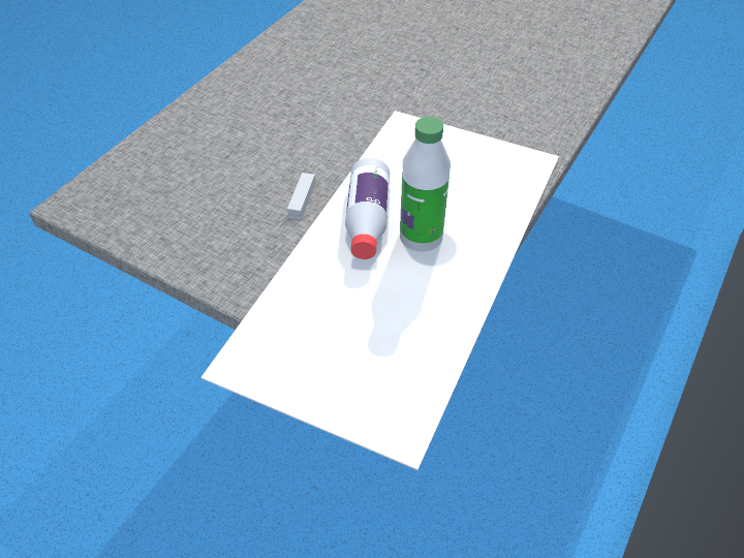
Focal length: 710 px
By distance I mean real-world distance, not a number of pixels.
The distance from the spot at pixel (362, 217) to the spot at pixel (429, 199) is 9 cm.
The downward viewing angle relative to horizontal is 50 deg.
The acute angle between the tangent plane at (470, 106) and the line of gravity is 90 deg.
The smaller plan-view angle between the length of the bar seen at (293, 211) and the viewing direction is 12 deg.
